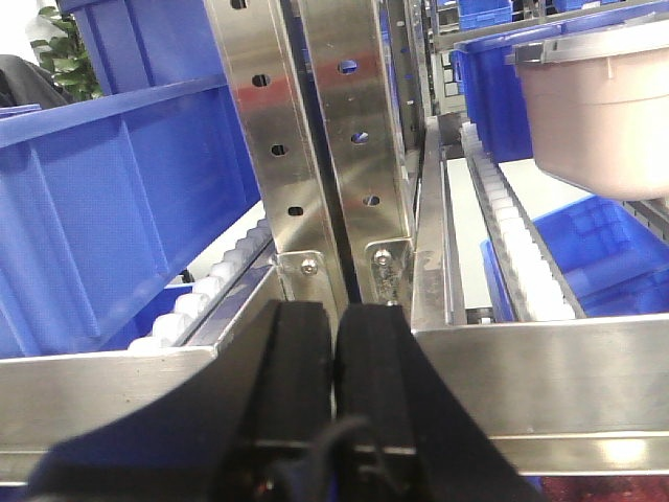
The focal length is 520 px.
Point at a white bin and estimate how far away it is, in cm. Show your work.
Pixel: (601, 116)
Endpoints: (592, 30), (592, 192)
Apparent size = 192 - 30 = 162 px
True size ≈ 14.8 cm
Depth = focal length * true size / apparent size = 520 * 14.8 / 162 = 47.5 cm
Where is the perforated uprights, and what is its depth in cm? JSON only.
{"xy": [338, 132], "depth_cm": 36.0}
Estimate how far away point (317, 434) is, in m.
0.072
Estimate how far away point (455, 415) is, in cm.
7.5
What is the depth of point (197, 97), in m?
0.577
